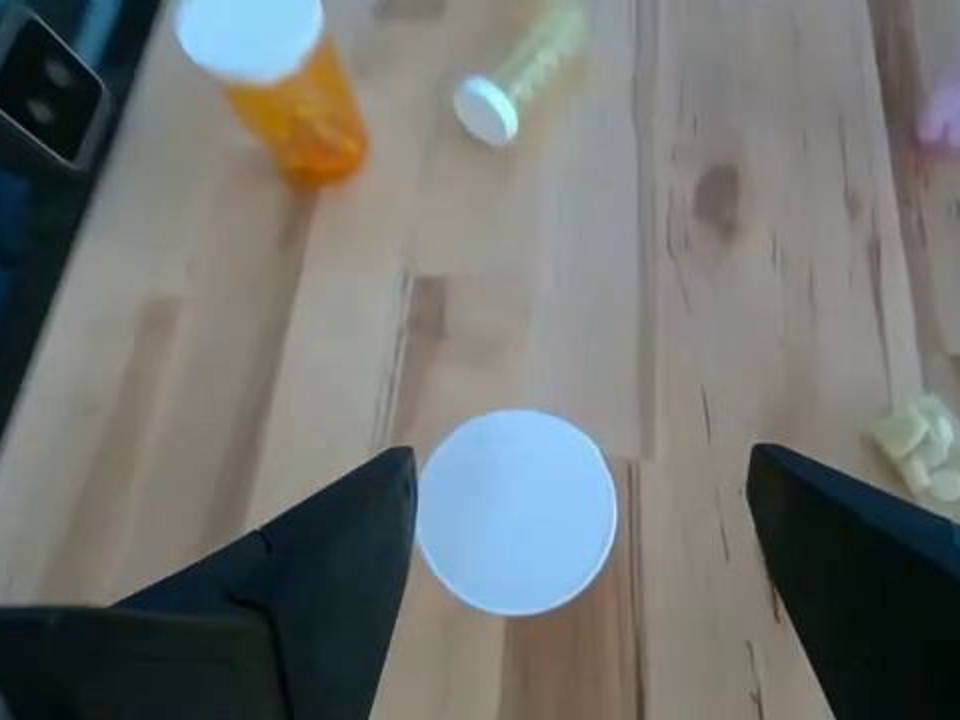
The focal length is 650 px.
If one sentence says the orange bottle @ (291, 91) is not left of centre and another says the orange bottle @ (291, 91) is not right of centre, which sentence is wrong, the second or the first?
the first

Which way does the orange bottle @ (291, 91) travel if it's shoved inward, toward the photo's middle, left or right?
right

